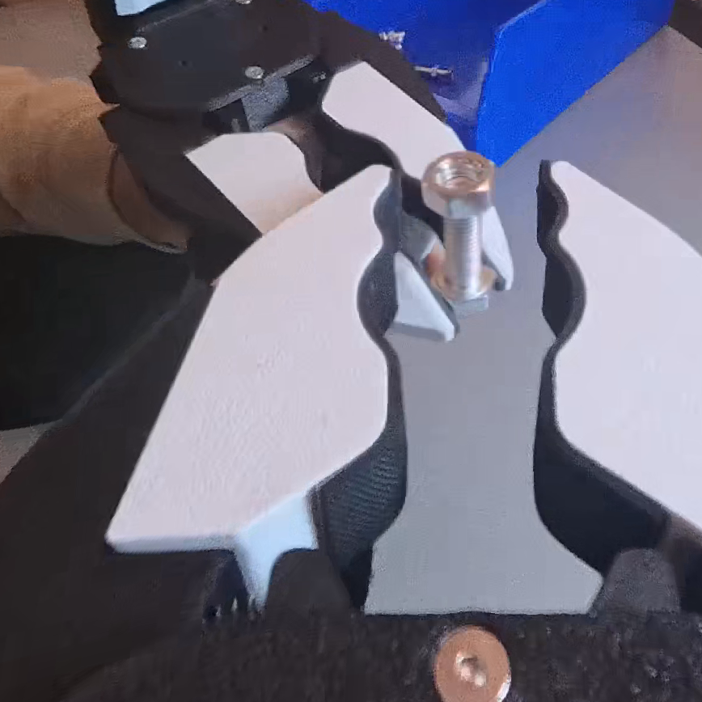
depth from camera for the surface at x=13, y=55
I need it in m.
roughly 0.563m
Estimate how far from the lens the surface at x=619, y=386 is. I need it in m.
roughly 0.076m
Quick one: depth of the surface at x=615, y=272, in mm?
roughly 91mm
